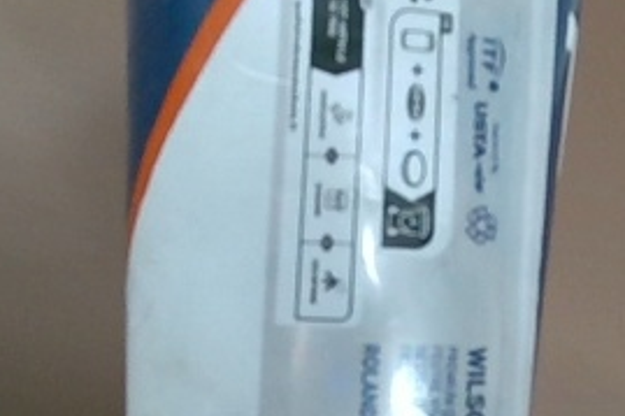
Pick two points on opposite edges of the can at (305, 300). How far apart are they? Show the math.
True size ≈ 5.4 cm
Edges: (126, 300), (540, 300)
Apparent size = 540 − 126 = 414 px
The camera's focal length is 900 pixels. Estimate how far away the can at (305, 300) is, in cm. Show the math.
Distance = focal length × true size ÷ apparent size = 900 × 5.4 ÷ 414 = 11.7 cm
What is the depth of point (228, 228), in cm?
10.9
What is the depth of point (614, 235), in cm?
30.6
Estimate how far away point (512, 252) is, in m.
0.115
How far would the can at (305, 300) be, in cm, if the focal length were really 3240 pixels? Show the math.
Distance = focal length × true size ÷ apparent size = 3240 × 5.4 ÷ 414 = 42.3 cm
